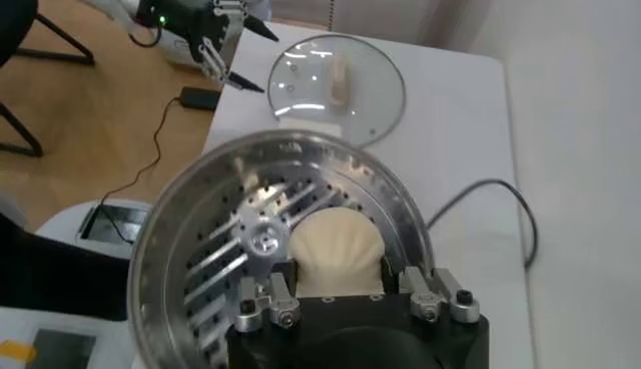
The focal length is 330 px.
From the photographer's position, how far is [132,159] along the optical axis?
1.430 m

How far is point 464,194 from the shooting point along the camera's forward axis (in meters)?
0.608

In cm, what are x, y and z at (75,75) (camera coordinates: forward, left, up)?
(159.9, 121.5, 56.3)

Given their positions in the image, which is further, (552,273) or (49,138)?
(49,138)

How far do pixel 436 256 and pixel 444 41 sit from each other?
0.921 m

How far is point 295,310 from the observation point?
0.146m

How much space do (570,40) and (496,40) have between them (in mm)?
277

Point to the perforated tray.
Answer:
(215,271)

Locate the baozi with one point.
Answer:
[336,246]

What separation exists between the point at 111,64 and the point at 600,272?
2014 mm

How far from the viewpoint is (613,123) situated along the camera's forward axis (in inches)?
17.05

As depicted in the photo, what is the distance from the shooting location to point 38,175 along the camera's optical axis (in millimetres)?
1372

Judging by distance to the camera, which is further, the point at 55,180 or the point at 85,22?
the point at 85,22

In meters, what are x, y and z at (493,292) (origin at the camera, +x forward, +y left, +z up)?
(0.547, -0.283, -0.169)

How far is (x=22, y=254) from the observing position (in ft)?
2.249

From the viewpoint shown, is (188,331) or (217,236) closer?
(188,331)

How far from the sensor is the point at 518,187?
0.618 metres

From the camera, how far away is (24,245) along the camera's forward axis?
2.264ft

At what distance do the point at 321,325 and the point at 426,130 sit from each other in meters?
0.576
